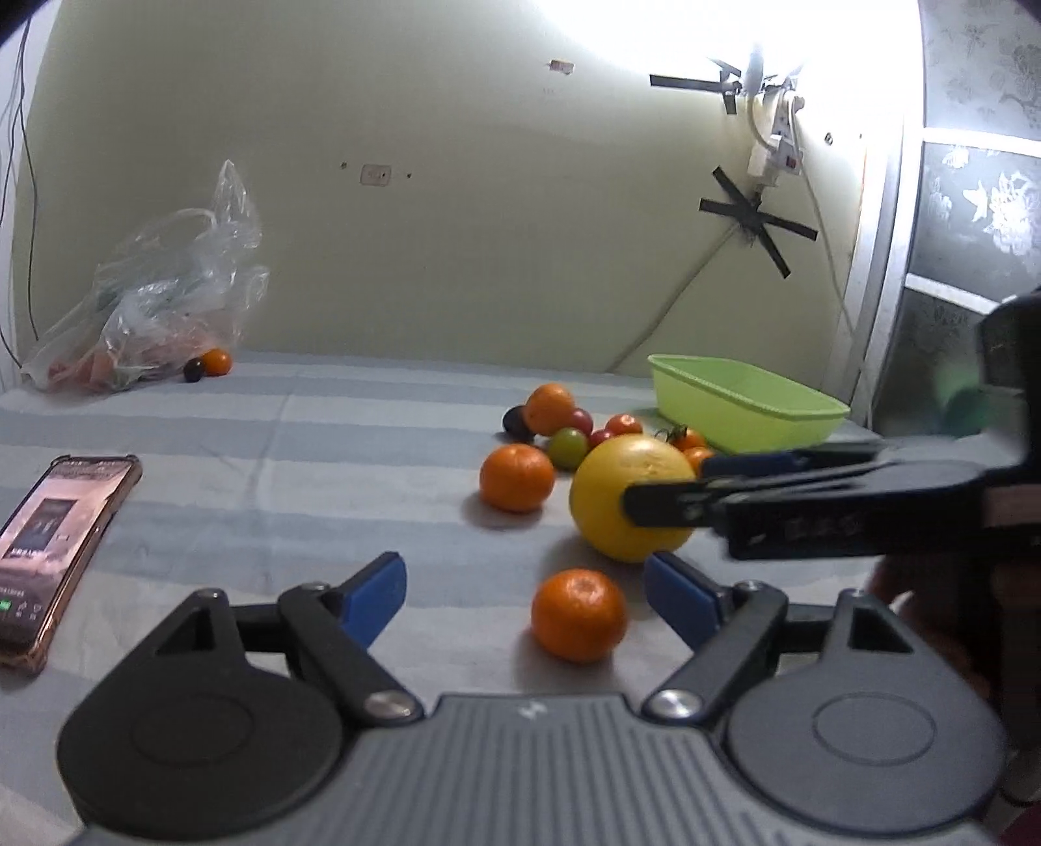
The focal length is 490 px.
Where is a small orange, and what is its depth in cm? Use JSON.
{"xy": [578, 615], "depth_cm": 16.9}
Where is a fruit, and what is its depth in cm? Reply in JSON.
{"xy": [613, 492], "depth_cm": 21.4}
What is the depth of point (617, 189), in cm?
53.2
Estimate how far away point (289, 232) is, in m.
0.463
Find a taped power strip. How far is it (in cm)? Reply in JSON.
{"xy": [775, 144], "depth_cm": 47.4}
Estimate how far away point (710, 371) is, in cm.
51.3
